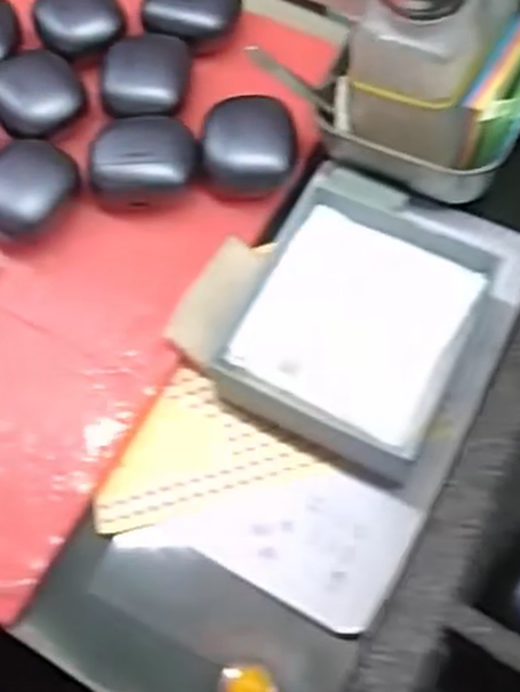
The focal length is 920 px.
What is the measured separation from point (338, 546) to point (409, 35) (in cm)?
22.8

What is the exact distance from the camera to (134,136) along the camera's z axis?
0.469 meters

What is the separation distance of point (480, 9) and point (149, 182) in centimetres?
18.5

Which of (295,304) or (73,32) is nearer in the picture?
(295,304)

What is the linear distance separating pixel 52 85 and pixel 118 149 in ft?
0.218

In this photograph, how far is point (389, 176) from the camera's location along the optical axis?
0.471 m

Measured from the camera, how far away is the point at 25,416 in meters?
0.446

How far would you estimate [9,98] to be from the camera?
49.4cm

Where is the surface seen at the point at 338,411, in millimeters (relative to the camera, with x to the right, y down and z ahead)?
(36, 29, 422)

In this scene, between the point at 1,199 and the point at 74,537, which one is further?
the point at 1,199

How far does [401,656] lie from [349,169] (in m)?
0.254

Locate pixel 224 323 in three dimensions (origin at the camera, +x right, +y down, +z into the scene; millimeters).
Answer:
(-17, -11, 434)

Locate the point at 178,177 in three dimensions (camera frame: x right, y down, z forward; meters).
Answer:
(-0.042, -0.088, 0.467)

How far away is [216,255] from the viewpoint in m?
0.462

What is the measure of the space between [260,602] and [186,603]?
32 mm

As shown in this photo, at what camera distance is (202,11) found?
508 mm

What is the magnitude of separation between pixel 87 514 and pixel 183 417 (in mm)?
62

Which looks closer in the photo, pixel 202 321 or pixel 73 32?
pixel 202 321

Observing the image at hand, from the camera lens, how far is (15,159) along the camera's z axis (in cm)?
47.4

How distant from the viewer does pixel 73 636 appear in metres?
0.407

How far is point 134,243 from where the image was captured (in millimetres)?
474
